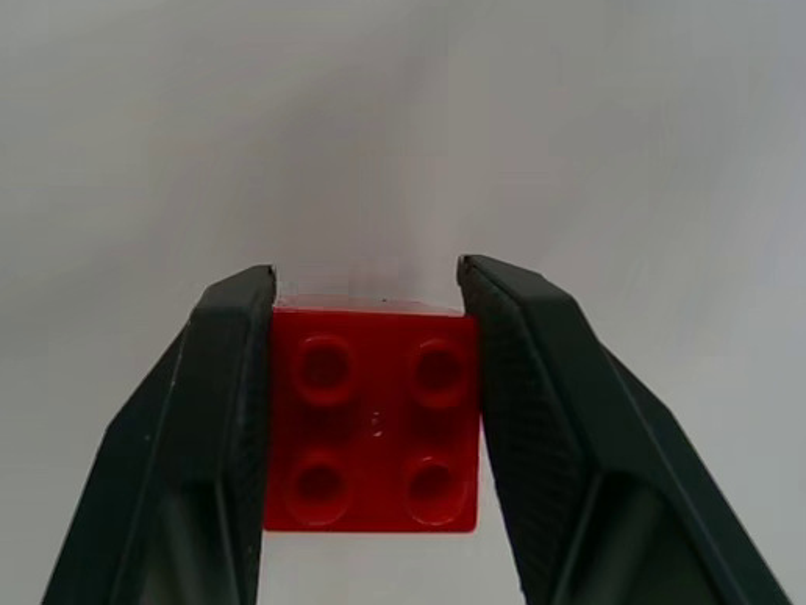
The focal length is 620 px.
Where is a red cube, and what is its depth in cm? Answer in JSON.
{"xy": [372, 421], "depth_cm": 8.3}
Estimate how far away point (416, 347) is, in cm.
8.4
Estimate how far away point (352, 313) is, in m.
0.083
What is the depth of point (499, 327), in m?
0.079
